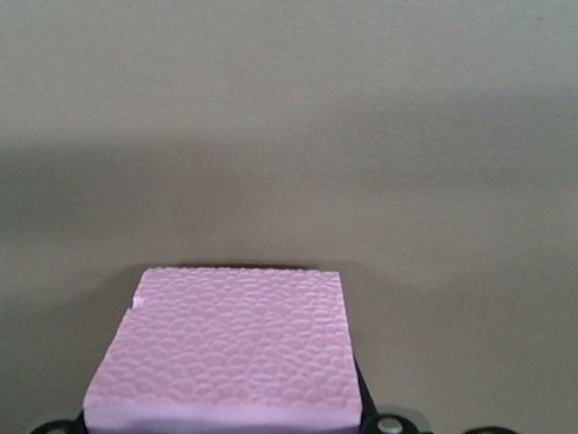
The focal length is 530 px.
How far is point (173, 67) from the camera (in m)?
0.16
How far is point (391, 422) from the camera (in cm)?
11.4
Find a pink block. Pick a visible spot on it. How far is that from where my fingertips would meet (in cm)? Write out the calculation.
Where the fingertips would meet: at (238, 374), depth ≈ 16.4 cm
Pink block: at (223, 401), depth ≈ 11.0 cm
Ahead = object depth - fingertip depth = 11.0 - 16.4 = -5.4 cm
Right of the fingertips ≈ 0.0 cm
Down from the fingertips ≈ -1.4 cm
Straight-line distance = √(ahead² + right² + down²) = √((-5.4)² + 0.0² + (-1.4)²) = 5.6 cm
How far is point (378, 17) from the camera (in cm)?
15.9
